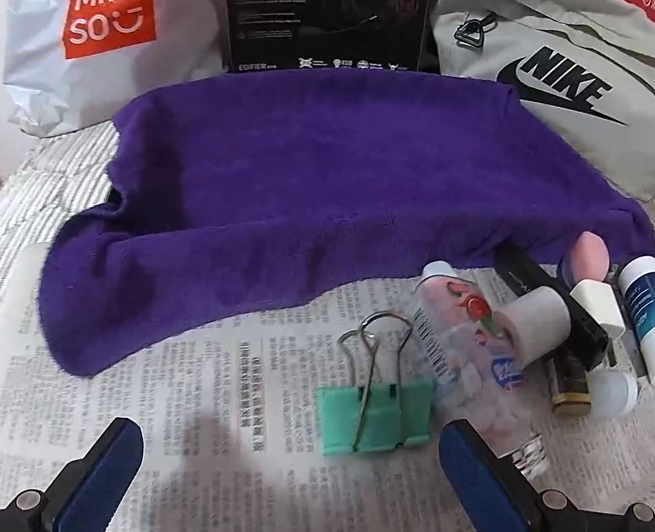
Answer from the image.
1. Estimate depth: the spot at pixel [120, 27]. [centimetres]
22.6 centimeters.
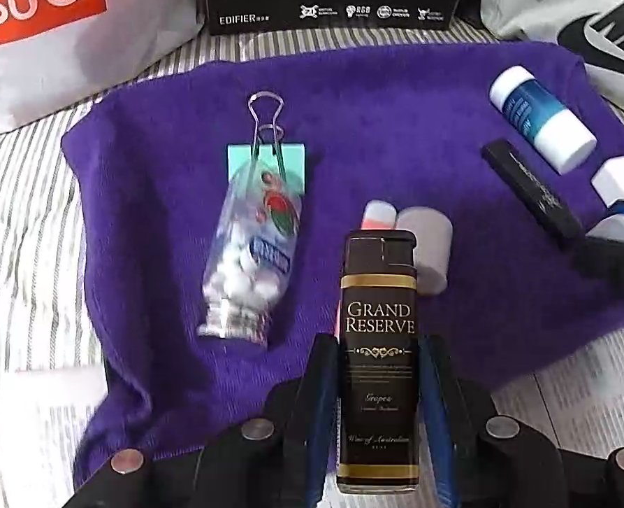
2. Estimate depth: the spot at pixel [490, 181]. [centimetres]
24.0 centimeters.
